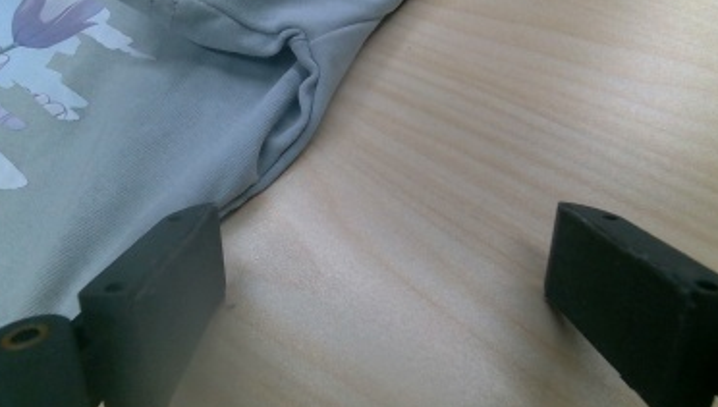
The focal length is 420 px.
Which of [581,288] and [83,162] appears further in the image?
[83,162]

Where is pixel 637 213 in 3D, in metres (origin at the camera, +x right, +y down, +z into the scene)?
(0.075, 0.003, 0.114)

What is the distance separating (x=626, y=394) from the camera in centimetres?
9.2

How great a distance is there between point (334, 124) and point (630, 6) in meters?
0.122

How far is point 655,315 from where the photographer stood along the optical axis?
6.5 centimetres

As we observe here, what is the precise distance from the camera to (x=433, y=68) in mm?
139

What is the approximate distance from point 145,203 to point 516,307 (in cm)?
9.5

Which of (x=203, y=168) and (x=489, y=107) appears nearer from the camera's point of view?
(x=203, y=168)

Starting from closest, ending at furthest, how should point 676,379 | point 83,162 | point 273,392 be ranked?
point 676,379 → point 273,392 → point 83,162

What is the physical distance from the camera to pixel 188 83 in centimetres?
12.4

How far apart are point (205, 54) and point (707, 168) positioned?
15.3 centimetres

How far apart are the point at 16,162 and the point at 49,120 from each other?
0.016 metres

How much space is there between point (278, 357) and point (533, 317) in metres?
0.060

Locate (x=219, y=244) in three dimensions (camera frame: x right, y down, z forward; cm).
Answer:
(-2.9, 0.8, 8.5)

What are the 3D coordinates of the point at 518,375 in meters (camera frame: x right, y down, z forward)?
(0.035, 0.038, 0.094)

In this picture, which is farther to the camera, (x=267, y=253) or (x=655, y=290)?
(x=267, y=253)

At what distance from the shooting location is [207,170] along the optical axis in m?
0.105

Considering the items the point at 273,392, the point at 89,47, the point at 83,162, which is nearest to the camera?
the point at 273,392

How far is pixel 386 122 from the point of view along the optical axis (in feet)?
0.418

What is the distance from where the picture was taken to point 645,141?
126mm

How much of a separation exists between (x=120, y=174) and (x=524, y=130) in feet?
0.376

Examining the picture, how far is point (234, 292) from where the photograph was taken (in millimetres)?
101

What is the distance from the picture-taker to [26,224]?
106 millimetres
